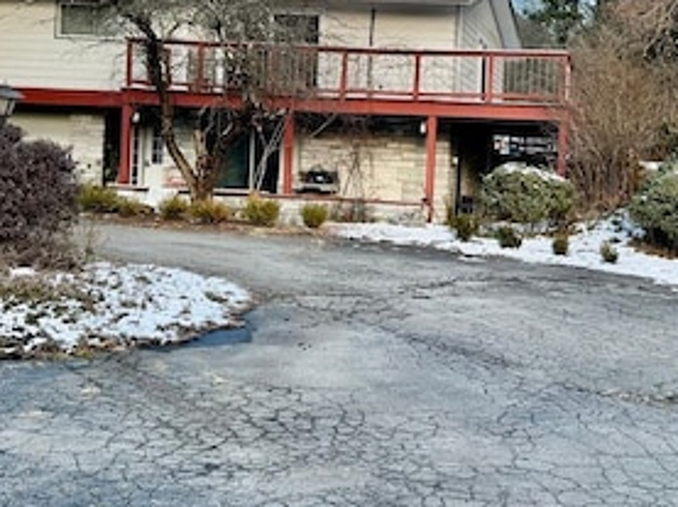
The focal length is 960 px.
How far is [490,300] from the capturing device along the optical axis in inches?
357

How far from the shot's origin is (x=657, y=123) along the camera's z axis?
1546 cm

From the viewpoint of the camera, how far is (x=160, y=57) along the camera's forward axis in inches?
679

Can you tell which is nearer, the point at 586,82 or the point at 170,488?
the point at 170,488

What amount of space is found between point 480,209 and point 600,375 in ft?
32.3

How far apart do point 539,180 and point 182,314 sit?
28.7 feet

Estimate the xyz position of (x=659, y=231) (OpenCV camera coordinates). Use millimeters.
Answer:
(4574, -301, 13207)

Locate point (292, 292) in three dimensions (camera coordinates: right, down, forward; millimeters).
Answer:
(-402, 356, 9191)

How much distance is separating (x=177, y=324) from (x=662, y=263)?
756 cm

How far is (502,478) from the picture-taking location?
4199mm

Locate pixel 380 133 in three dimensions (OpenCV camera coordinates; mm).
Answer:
(811, -2277, 18198)

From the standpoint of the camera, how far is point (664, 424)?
198 inches

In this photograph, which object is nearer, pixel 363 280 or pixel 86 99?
pixel 363 280

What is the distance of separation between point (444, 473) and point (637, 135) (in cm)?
1227

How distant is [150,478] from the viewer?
4260 millimetres

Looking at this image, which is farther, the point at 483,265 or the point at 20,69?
the point at 20,69

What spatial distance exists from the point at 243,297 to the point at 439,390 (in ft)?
10.7

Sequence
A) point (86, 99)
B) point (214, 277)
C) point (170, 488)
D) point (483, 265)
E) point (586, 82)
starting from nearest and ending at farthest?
point (170, 488), point (214, 277), point (483, 265), point (586, 82), point (86, 99)

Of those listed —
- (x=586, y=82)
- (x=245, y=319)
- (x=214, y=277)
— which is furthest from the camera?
(x=586, y=82)

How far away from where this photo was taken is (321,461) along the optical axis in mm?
4456

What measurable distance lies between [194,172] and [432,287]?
8.63m

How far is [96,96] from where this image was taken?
761 inches

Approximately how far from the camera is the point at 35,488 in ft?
13.7
